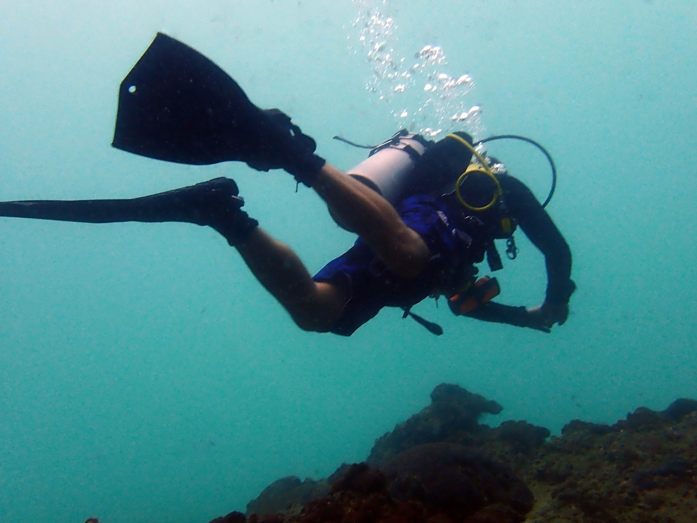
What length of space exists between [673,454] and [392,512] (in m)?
4.15

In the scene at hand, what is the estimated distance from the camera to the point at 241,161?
301 centimetres

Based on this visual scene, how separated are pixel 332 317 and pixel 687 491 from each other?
4229 millimetres

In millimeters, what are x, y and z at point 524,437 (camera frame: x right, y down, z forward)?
(3379, 3384, 7635)

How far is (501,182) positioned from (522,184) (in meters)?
0.35

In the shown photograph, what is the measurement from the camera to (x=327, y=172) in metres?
2.78

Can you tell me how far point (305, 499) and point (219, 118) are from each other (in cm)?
1017

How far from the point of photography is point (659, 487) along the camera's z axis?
4290mm

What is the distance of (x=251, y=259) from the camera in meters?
2.82

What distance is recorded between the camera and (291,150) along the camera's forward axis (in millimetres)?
2741

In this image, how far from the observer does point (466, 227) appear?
374 cm

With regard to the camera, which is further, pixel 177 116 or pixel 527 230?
pixel 527 230

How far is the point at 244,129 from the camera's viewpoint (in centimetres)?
263

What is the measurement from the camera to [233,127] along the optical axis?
2610 millimetres

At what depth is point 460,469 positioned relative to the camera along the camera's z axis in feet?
15.9

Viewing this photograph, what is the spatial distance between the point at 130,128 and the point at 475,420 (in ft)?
31.7

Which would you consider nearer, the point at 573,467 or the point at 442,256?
the point at 442,256

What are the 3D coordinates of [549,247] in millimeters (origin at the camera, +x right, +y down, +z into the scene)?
(2481, -174, 4905)

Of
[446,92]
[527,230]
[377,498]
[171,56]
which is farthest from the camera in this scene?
[446,92]

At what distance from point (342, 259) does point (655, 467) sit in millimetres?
4394

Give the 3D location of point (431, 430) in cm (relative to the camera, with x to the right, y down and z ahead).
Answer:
(194, 391, 923)

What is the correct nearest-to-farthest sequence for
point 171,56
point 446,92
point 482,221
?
point 171,56 < point 482,221 < point 446,92
